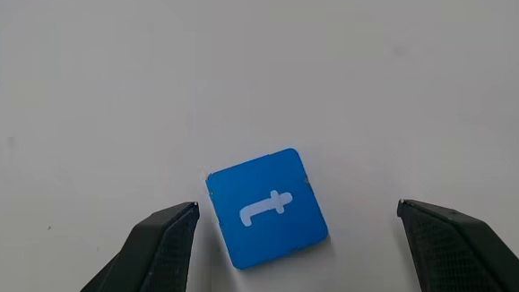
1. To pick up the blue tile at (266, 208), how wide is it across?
That'd be about 28mm.
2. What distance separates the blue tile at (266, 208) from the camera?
I'd say 101mm.
